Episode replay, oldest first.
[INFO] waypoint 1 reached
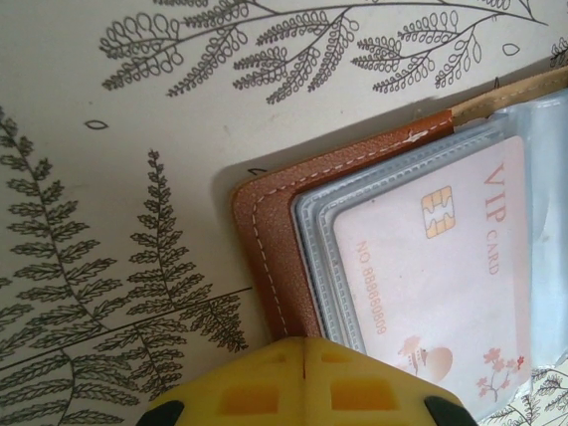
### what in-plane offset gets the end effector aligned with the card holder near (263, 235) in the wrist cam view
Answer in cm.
Left 0.9 centimetres and up 3.2 centimetres.

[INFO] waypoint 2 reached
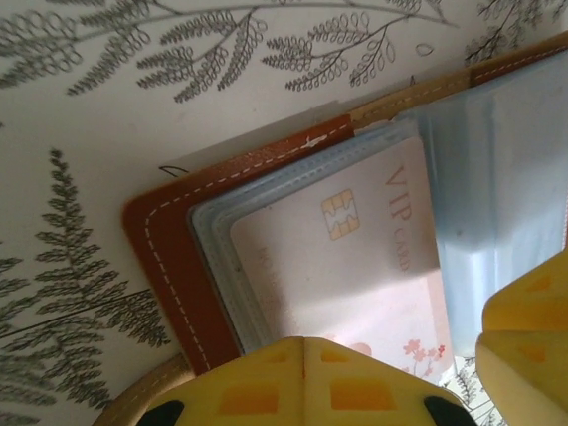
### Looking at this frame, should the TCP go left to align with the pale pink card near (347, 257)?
No.

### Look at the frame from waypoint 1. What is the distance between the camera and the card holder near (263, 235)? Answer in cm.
8.1 centimetres.

